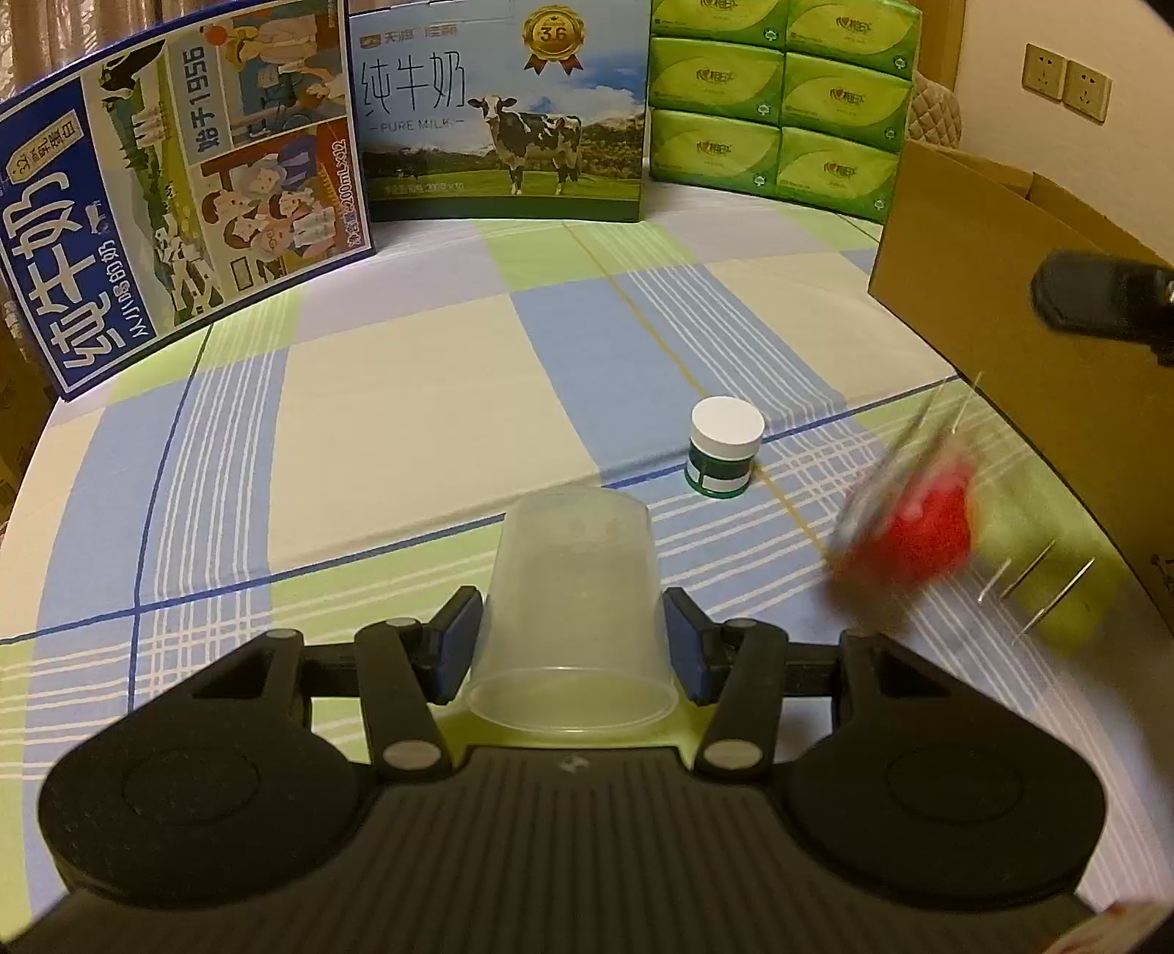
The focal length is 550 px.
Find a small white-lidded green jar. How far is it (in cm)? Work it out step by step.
Pixel: (727, 425)
Edge pixels: (719, 497), (731, 396)
Size in pixels = sqrt((731 - 719)^2 + (497 - 396)^2) = 102 px
Real size ≈ 4.3 cm
Depth = focal length * real size / size in pixels = 550 * 4.3 / 102 = 23.2 cm
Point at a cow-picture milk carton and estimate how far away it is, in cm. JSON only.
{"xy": [486, 107], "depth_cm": 36.3}
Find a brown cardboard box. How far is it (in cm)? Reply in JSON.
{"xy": [968, 236], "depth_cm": 25.3}
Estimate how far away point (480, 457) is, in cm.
24.2
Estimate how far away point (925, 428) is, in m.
0.260
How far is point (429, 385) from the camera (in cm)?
27.8
